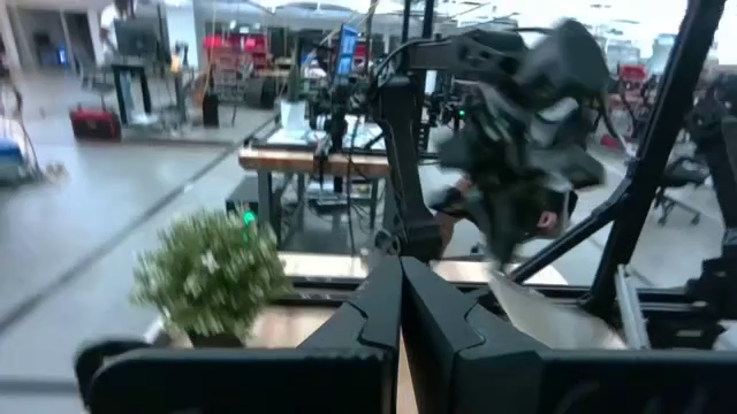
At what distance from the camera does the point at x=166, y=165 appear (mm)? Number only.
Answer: 4075
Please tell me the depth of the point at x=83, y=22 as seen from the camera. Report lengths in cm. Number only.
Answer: 431.8
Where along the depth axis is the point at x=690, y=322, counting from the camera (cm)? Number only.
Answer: 68.7
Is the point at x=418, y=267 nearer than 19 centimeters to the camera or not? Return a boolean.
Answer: True
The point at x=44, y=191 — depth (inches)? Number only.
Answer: 124.7
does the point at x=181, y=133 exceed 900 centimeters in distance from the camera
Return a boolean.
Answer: False
